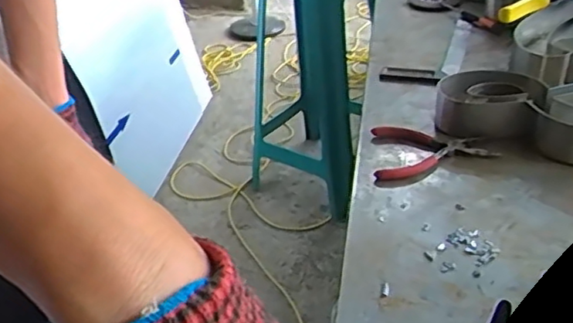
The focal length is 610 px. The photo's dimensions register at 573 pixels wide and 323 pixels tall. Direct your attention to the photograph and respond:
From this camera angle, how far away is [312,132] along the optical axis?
2.23 meters

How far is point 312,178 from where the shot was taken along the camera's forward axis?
200.2 centimetres

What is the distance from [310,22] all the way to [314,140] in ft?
2.06

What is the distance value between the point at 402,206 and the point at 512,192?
5.13 inches

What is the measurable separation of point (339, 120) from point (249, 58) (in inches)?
39.77

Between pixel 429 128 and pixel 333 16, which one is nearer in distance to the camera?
pixel 429 128

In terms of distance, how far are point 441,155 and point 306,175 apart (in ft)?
4.13

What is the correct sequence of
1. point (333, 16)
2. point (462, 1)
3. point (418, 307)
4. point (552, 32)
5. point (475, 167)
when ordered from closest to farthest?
point (418, 307) → point (475, 167) → point (552, 32) → point (462, 1) → point (333, 16)

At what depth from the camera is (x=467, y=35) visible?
1068mm

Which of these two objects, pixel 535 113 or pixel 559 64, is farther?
pixel 559 64

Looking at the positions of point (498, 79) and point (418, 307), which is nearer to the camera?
point (418, 307)

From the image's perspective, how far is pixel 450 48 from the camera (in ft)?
3.40

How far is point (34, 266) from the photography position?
0.17 metres

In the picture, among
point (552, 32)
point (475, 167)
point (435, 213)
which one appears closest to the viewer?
point (435, 213)

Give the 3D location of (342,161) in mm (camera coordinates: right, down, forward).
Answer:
(175, 1, 1915)

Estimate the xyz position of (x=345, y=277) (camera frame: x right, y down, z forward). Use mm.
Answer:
(57, 112, 588)

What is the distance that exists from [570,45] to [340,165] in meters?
1.05

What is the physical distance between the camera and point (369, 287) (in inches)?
22.82

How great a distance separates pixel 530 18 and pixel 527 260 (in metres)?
0.58

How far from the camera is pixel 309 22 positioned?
168.0cm

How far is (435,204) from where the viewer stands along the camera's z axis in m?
0.68

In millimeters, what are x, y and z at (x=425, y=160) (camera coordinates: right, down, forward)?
(168, -1, 745)

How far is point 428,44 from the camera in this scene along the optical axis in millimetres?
1070
